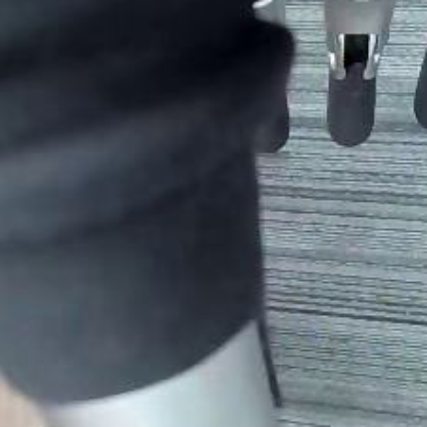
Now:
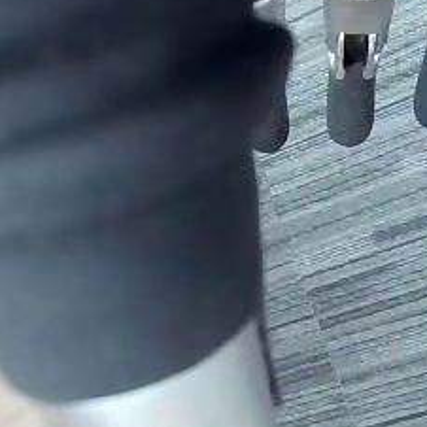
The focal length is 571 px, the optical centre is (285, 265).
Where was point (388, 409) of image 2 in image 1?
hidden
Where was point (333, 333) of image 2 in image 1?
hidden
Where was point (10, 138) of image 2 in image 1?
on the gripper
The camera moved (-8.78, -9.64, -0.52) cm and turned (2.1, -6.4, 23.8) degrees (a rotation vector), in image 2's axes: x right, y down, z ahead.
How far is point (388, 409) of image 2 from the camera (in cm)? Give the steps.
In image 1: hidden, so can't triangulate
Estimated depth ~ 61.5 cm
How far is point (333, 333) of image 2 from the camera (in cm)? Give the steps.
In image 1: hidden, so can't triangulate
Estimated depth ~ 61.9 cm
